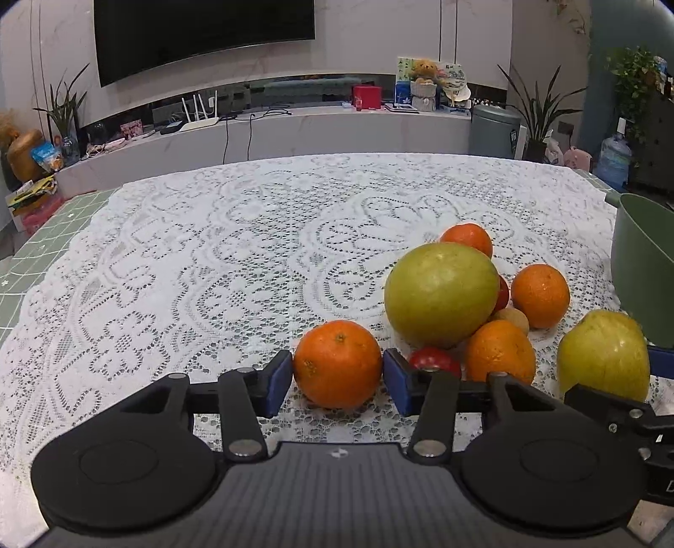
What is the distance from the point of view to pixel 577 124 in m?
1.659

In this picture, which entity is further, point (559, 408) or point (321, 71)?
point (321, 71)

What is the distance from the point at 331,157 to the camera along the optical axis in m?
0.485

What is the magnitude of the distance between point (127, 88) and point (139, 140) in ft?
1.259

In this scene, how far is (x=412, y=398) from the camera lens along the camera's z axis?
0.104m

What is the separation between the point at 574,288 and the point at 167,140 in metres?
1.687

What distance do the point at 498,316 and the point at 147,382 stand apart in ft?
0.764

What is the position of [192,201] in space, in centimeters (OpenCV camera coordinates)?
(-19.4, -10.7, 37.7)

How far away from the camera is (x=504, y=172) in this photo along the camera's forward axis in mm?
455

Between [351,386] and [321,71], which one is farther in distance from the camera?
[321,71]

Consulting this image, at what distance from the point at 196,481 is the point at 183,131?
166.4 centimetres

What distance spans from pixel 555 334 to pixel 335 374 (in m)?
0.173

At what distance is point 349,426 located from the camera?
0.154 m

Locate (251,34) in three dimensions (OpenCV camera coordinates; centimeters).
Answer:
(-43.6, -123.6, 116.4)

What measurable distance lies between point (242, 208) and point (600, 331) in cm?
35.6

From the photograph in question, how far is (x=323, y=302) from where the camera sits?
0.229 meters

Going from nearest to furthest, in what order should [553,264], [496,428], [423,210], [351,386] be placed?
[496,428]
[351,386]
[553,264]
[423,210]

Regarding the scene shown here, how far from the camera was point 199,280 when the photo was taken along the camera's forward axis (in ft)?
0.813

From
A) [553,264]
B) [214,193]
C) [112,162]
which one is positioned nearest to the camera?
[553,264]

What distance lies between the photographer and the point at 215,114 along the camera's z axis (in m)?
1.421

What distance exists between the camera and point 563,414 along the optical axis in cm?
6.1

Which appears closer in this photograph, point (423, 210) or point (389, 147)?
point (423, 210)

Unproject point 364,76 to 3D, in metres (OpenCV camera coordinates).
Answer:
(0.144, -1.141, 1.480)
